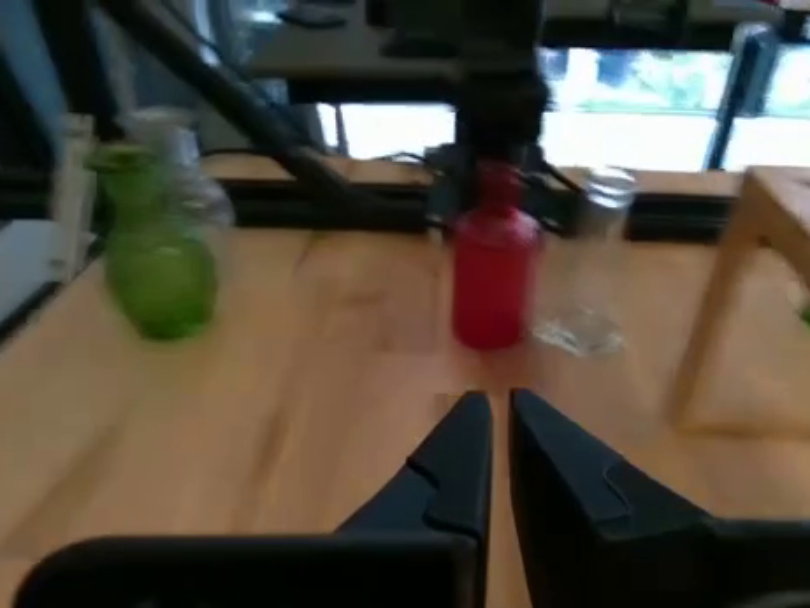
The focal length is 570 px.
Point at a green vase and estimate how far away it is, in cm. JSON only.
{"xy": [162, 282], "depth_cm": 39.6}
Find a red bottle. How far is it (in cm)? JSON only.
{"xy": [494, 231], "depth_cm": 38.0}
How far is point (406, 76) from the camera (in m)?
0.845
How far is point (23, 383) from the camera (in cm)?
38.4
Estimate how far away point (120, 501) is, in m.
0.312
